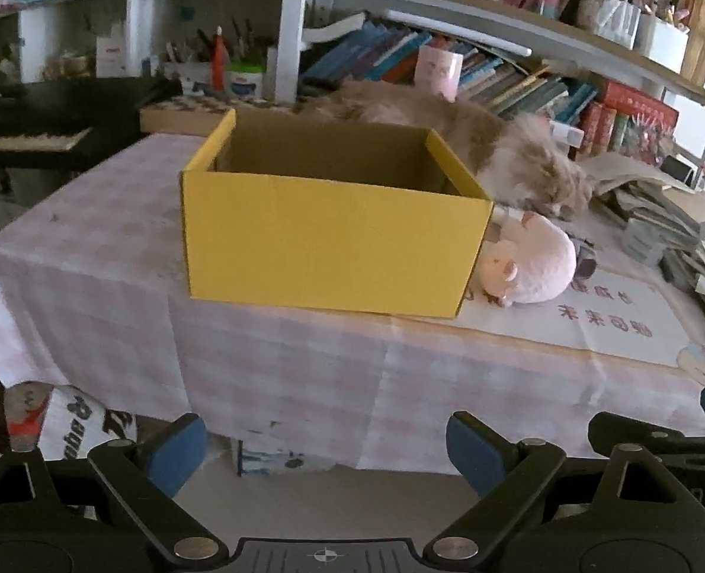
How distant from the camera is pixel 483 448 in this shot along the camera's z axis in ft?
0.360

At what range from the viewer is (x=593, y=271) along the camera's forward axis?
0.495 meters

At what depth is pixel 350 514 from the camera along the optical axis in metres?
0.945

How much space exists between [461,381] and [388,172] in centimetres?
26.9

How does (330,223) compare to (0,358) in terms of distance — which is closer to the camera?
(330,223)

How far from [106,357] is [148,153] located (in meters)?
0.364

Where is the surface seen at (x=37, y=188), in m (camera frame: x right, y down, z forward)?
(-0.924, -0.307, 1.043)

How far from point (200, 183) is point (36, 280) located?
0.255 meters

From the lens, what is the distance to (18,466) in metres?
0.068

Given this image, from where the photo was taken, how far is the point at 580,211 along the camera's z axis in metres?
0.649

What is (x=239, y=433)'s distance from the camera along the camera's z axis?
465 mm

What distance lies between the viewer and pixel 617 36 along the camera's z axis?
0.646 m

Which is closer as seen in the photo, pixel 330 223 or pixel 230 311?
pixel 330 223

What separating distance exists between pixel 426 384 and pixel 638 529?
1.078 feet

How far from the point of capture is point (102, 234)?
0.426 meters

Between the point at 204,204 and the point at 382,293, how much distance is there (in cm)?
16.1

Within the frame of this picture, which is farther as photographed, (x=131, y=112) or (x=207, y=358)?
(x=131, y=112)

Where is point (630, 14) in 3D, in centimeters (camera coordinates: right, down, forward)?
(54.9, -53.7, 61.3)

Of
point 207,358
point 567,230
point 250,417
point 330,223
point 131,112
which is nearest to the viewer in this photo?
point 330,223

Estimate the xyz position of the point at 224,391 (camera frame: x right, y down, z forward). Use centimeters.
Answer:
(-13.0, 10.7, 42.6)

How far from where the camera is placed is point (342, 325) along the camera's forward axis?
1.201 ft

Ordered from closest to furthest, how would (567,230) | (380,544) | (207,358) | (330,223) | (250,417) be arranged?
(380,544), (330,223), (207,358), (250,417), (567,230)

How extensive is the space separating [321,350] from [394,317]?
6.9cm
